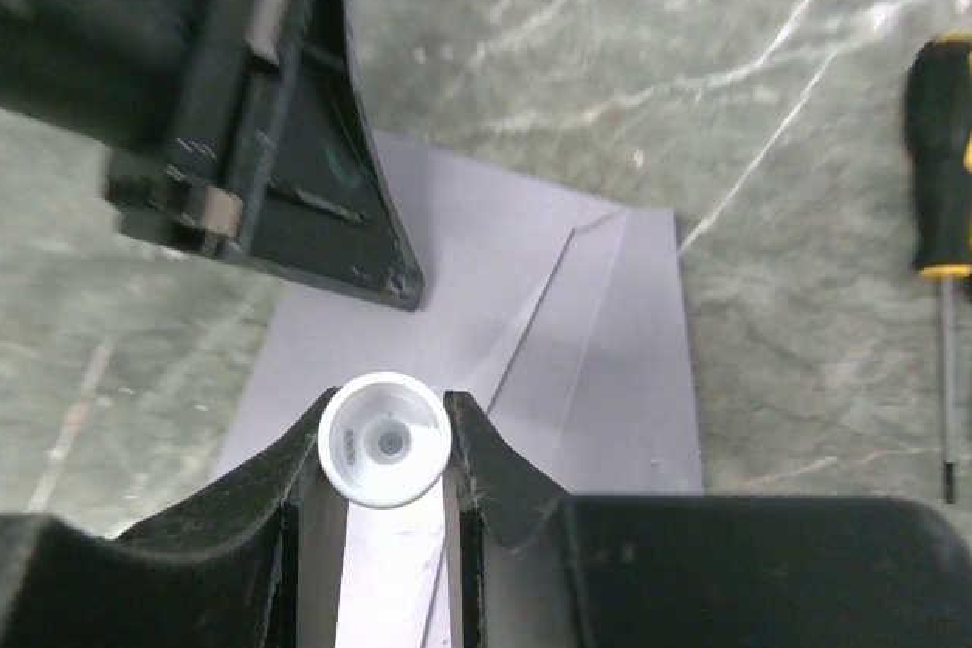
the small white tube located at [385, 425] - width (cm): 2
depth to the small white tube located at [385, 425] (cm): 12
